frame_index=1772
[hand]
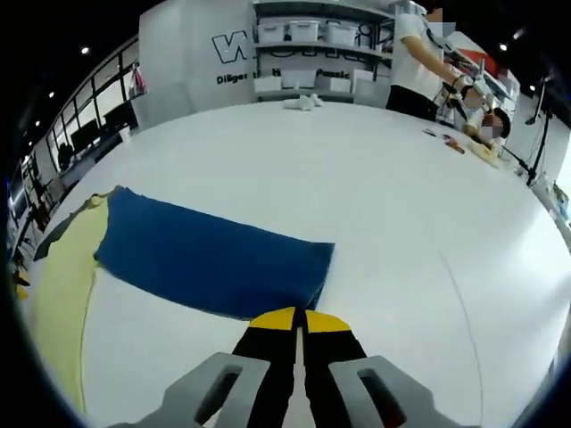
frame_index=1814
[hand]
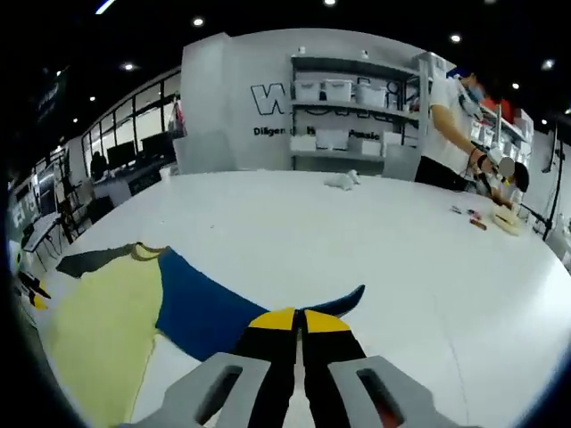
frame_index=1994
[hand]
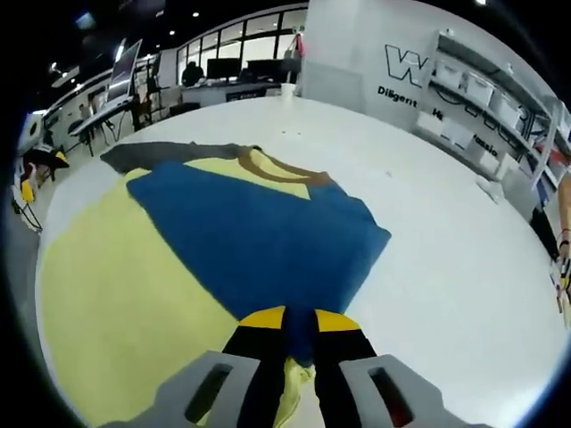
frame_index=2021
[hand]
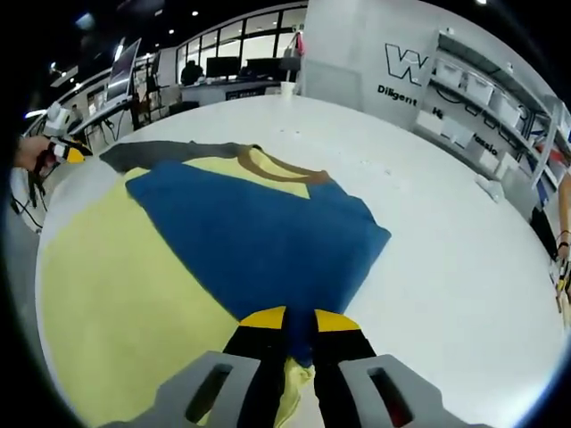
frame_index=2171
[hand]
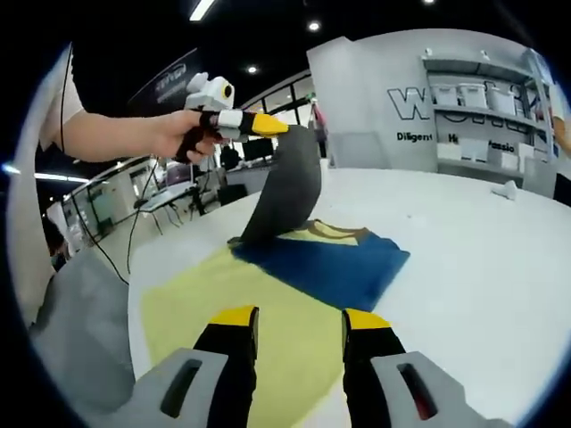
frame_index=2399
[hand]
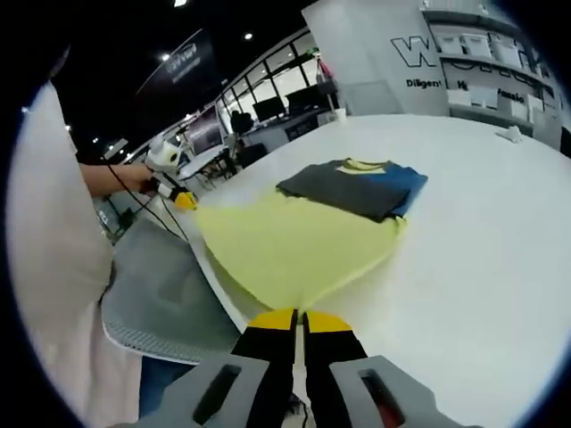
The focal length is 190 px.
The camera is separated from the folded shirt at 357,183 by 369 millimeters.
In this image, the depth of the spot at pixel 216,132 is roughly 793 millimeters.
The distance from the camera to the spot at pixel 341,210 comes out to 316 millimeters.
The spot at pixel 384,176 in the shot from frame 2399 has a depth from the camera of 364 millimeters.
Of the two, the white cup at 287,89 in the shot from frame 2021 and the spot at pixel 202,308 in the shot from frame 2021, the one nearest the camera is the spot at pixel 202,308 in the shot from frame 2021.
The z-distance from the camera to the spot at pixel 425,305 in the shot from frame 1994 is 128 millimeters.
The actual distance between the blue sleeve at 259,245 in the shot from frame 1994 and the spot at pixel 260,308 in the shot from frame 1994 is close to 53 millimeters.
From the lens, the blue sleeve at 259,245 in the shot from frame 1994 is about 152 millimeters away.
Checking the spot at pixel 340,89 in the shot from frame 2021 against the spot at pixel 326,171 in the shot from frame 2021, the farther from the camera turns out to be the spot at pixel 340,89 in the shot from frame 2021.
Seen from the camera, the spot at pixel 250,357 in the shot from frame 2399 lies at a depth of 60 millimeters.
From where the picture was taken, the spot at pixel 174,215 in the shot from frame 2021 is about 162 millimeters away.
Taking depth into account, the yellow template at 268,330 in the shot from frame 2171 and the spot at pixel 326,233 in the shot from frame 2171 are 239 millimeters apart.
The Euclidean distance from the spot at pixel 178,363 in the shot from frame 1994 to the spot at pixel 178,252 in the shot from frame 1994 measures 91 millimeters.
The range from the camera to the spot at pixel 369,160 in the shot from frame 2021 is 318 millimeters.
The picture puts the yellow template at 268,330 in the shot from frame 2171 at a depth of 199 millimeters.
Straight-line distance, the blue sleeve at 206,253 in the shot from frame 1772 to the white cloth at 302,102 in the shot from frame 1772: 637 millimeters.
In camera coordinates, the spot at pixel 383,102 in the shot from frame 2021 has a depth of 1810 millimeters.
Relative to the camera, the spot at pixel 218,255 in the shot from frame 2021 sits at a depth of 141 millimeters.
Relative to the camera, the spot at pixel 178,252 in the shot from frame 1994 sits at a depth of 137 millimeters.
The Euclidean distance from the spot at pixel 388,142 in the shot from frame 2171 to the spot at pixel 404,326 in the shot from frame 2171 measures 2636 millimeters.
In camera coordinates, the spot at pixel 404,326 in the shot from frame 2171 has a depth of 162 millimeters.
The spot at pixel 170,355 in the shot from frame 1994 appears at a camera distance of 80 millimeters.
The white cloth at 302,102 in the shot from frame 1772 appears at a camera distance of 587 millimeters.
